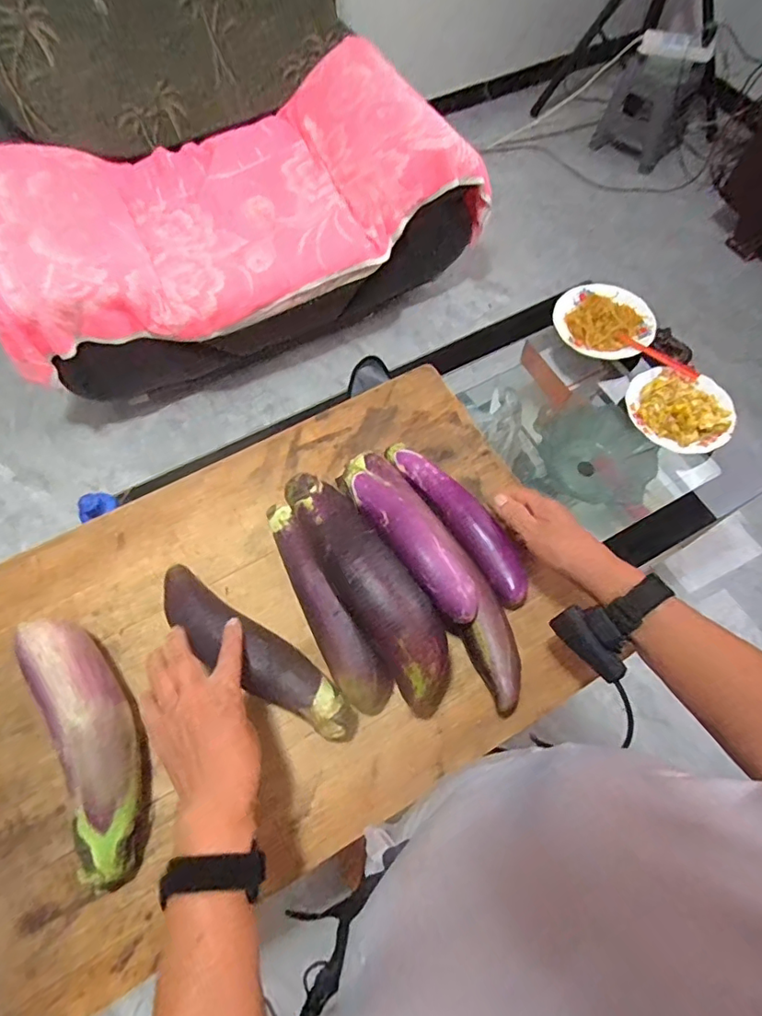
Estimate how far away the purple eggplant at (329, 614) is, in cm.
52.8
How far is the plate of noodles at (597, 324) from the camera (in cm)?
111.5
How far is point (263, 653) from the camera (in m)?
0.491
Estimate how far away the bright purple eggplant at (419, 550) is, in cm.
52.0
